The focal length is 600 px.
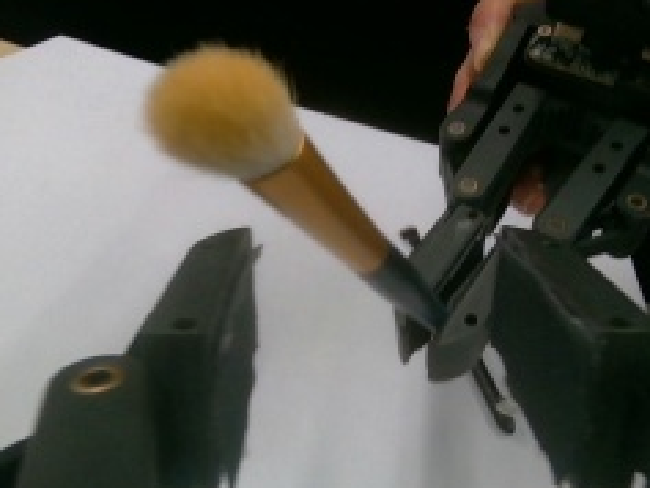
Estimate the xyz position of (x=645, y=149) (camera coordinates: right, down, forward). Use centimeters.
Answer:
(9.4, -2.8, 17.4)

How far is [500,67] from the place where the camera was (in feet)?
0.620

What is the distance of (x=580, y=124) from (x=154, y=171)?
0.885ft

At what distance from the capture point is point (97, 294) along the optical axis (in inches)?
10.98

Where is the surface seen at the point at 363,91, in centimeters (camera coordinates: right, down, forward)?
(7.4, -29.4, 114.8)

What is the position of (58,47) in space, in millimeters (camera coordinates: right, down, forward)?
(-228, -168, 504)

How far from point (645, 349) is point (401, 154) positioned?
1.363 ft

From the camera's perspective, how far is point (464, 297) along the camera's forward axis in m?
0.150

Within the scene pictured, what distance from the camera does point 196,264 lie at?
3.56 inches

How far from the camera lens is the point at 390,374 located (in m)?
0.279

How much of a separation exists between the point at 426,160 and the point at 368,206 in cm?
10.4

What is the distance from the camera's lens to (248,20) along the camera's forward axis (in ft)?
3.727

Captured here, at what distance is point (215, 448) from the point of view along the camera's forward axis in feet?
0.245

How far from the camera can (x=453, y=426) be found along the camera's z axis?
262 mm

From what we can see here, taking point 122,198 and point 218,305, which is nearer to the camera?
point 218,305

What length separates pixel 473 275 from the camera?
0.514ft

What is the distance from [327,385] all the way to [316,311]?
0.049 meters

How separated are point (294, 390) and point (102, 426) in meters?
0.203

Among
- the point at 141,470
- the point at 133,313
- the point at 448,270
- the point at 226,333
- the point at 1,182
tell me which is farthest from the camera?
the point at 1,182

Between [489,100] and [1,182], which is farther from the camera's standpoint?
[1,182]

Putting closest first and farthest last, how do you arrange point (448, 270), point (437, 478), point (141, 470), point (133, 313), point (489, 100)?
point (141, 470), point (448, 270), point (489, 100), point (437, 478), point (133, 313)

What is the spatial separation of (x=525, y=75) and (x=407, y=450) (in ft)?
0.502

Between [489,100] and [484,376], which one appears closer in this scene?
[489,100]
